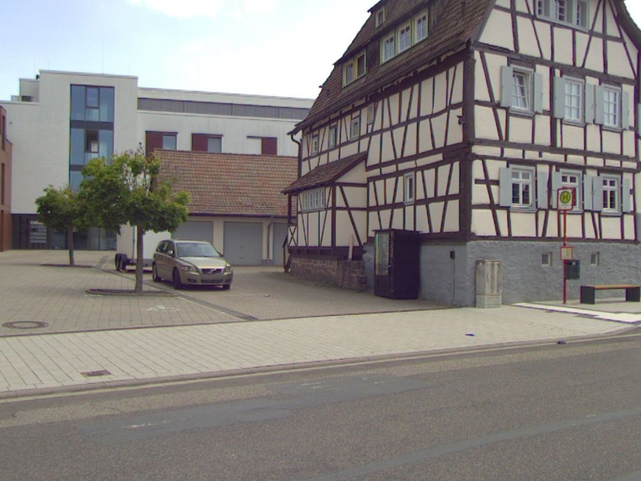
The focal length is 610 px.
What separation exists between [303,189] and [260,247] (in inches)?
417

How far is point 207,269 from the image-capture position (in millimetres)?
17933

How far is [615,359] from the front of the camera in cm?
898

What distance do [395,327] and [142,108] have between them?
3690 cm

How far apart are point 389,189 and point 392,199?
1.21 ft

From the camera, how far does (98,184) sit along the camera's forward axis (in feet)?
49.3

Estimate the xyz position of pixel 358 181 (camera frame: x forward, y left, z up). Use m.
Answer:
(21.30, -1.26, 1.95)

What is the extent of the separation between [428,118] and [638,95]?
7.80 meters

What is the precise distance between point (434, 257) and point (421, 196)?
1.94 m

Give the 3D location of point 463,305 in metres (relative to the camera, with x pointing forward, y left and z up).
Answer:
(15.21, -3.41, -1.50)

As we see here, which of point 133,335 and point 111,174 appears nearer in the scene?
point 133,335

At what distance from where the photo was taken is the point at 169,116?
146 ft

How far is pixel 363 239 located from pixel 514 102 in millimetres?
6506

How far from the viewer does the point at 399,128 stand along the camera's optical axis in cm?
1912

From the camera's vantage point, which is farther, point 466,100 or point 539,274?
point 539,274

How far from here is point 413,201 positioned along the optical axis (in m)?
18.4

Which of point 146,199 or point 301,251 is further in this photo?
point 301,251

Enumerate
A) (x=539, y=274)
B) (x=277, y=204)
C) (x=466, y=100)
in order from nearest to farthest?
(x=466, y=100) → (x=539, y=274) → (x=277, y=204)

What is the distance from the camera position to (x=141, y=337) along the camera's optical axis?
365 inches

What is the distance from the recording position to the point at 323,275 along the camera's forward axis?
71.0 feet

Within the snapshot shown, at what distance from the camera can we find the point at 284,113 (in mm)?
47115

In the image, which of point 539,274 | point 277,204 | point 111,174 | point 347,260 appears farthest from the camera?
point 277,204

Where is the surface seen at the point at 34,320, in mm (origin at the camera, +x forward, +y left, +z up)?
(9991, 4845, -1314)
